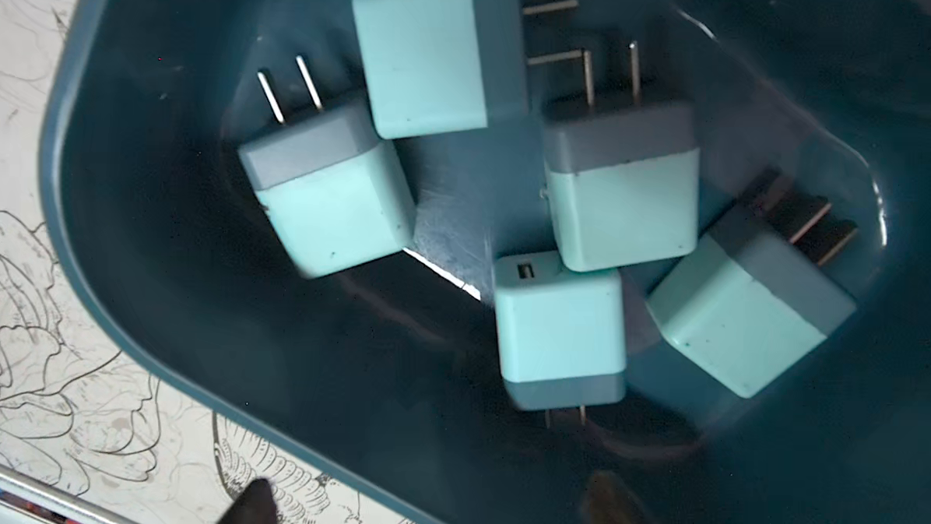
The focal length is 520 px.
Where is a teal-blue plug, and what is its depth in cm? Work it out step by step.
Pixel: (743, 306)
Endpoints: (691, 360), (833, 218)
Apparent size = √((833 - 691)² + (360 - 218)²) = 201 px
Real size ≈ 6.9 cm
Distance = focal length × real size / apparent size = 520 × 6.9 / 201 = 17.9 cm
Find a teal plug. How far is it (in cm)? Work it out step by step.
Pixel: (328, 179)
Endpoints: (255, 194), (380, 138)
Apparent size = √((380 - 255)² + (194 - 138)²) = 137 px
Real size ≈ 4.2 cm
Distance = focal length × real size / apparent size = 520 × 4.2 / 137 = 15.9 cm
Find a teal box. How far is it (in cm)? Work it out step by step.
Pixel: (441, 17)
Endpoints: (362, 60), (522, 37)
Apparent size = √((522 - 362)² + (60 - 37)²) = 162 px
Real size ≈ 4.4 cm
Distance = focal length × real size / apparent size = 520 × 4.4 / 162 = 14.1 cm
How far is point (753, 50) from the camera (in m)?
0.16
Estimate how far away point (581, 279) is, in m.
0.17
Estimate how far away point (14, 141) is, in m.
0.19
